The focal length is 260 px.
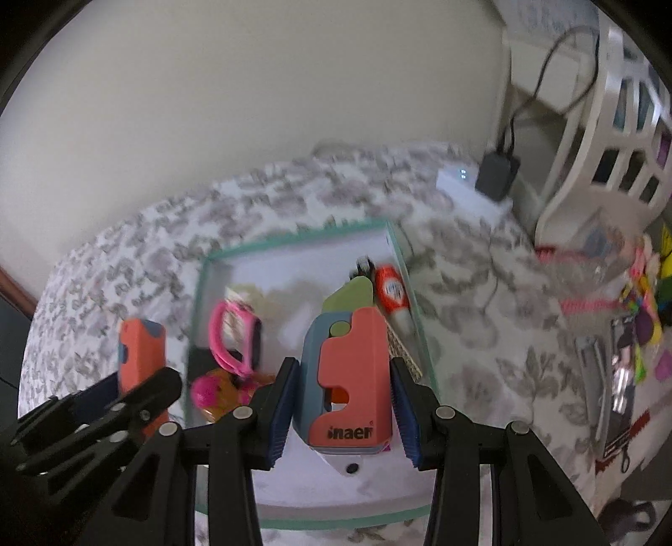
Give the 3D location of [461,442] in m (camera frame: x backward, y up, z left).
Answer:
(-0.062, -0.044, -0.036)

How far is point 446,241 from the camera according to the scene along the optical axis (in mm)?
294

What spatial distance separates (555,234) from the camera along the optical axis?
0.873 feet

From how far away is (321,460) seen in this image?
0.19 meters

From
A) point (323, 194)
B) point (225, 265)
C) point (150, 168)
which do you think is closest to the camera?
point (225, 265)

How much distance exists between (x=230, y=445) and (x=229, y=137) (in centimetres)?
50.6

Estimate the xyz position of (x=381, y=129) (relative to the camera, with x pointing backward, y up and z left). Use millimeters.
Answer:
(-414, 314, -78)

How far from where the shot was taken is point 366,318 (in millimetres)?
126

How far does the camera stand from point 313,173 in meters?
0.39

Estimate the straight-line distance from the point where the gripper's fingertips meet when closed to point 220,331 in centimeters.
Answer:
13.8

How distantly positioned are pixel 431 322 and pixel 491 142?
0.45m

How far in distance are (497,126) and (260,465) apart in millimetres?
610

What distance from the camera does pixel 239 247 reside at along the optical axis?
0.29m

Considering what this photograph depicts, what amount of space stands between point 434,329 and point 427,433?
7.22 inches

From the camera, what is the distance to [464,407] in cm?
20.0

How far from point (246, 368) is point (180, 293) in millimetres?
184

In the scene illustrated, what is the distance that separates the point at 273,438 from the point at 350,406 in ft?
0.11

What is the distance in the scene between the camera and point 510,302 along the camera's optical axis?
0.801 feet

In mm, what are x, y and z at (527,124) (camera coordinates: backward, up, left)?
(-357, 375, -410)

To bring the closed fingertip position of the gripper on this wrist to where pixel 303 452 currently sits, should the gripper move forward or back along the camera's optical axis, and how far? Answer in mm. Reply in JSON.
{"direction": "forward", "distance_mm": 67}

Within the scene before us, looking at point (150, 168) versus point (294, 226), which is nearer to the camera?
point (294, 226)

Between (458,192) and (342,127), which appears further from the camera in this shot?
(342,127)

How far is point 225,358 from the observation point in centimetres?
20.1

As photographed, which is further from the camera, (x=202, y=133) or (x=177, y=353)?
(x=202, y=133)

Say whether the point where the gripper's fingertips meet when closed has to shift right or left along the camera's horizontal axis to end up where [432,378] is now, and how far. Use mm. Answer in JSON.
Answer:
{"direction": "right", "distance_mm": 75}

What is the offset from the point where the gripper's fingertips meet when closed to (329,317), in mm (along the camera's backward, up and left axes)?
(0, 25, 6)

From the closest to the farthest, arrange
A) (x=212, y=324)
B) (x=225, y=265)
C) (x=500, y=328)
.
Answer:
(x=212, y=324) → (x=500, y=328) → (x=225, y=265)
